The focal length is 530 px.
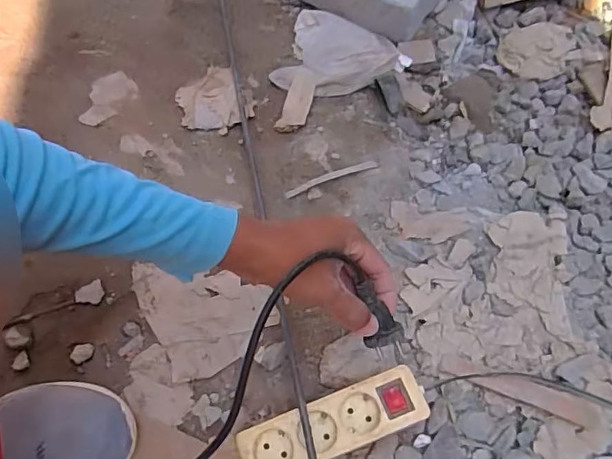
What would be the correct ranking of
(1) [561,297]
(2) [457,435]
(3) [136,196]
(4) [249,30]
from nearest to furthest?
1. (3) [136,196]
2. (2) [457,435]
3. (1) [561,297]
4. (4) [249,30]

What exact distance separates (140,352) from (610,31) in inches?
30.87

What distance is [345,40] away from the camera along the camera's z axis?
80.9 centimetres

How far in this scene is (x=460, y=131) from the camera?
2.495 feet

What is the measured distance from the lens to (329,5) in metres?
0.843

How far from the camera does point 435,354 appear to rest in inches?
23.24

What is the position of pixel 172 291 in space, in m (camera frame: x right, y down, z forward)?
(-0.153, 0.071, 0.600)

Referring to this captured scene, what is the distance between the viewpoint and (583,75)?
30.79 inches

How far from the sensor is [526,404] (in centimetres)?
55.9

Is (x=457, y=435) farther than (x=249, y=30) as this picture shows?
No

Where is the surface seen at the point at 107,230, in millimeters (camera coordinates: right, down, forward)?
(-139, 1, 368)

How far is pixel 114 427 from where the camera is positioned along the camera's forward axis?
1.576 feet

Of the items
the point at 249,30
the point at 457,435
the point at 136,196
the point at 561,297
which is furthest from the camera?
the point at 249,30

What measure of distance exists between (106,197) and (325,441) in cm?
31.3

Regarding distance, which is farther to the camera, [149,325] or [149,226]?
[149,325]

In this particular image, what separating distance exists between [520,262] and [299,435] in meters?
0.340

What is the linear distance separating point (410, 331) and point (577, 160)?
340 millimetres

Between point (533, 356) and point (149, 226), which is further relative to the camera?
point (533, 356)

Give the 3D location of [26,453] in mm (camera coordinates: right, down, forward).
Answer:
(-250, 200, 460)

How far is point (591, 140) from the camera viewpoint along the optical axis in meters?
0.745

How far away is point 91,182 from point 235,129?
382mm

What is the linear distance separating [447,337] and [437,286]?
0.206 feet

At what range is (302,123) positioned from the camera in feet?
2.466
